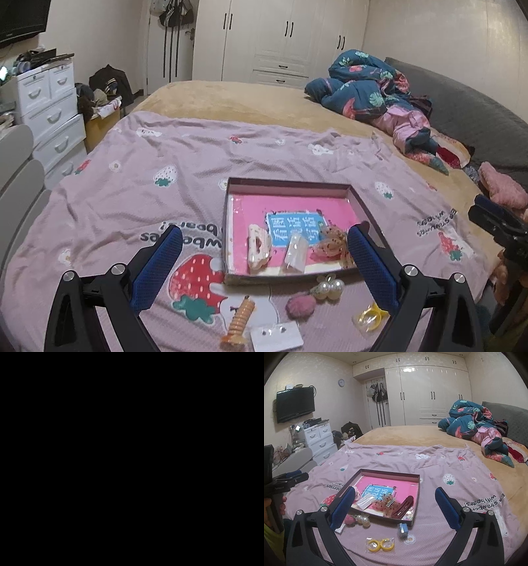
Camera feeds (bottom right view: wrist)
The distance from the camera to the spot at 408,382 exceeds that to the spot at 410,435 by 90.0 centimetres.
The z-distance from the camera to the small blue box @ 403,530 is 21.4 centimetres.
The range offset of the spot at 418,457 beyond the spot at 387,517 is 35.7 centimetres.
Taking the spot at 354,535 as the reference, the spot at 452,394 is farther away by 168.2 centimetres.
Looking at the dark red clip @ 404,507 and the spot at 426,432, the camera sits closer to the dark red clip @ 404,507.
